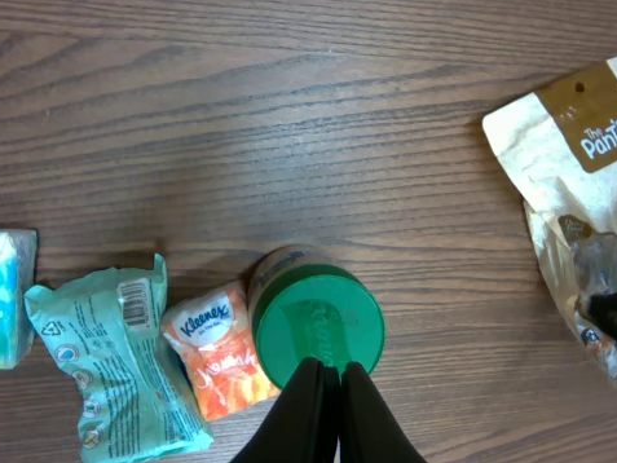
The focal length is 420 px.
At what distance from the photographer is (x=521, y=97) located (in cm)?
29.8

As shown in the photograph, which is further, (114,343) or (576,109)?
(576,109)

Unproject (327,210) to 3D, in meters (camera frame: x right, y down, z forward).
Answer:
(0.014, -0.014, 0.284)

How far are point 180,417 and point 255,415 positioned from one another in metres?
0.063

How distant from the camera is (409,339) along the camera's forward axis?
0.309 metres

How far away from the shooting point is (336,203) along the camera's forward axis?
0.935ft

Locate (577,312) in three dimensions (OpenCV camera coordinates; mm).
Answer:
(195, 59, 292)

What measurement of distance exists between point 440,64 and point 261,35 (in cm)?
12.2

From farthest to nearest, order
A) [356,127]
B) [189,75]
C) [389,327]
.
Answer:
[389,327] → [356,127] → [189,75]

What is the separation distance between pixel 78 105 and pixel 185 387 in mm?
177

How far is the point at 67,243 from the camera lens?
26.0 cm

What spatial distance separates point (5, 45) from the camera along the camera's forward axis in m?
0.240

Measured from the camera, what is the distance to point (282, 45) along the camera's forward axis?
0.265m

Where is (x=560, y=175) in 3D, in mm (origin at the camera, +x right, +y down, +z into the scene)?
(178, -40, 285)

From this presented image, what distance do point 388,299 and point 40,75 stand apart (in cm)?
25.7

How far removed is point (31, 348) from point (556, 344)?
381 mm

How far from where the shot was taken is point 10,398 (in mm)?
266

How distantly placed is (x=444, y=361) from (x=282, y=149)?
20.0 cm

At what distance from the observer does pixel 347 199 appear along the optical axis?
28.6 centimetres

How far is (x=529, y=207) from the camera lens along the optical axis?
302mm

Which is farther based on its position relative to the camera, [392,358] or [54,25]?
[392,358]

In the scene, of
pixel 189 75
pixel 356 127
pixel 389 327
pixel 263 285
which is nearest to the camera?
pixel 263 285

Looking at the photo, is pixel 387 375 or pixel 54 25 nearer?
pixel 54 25
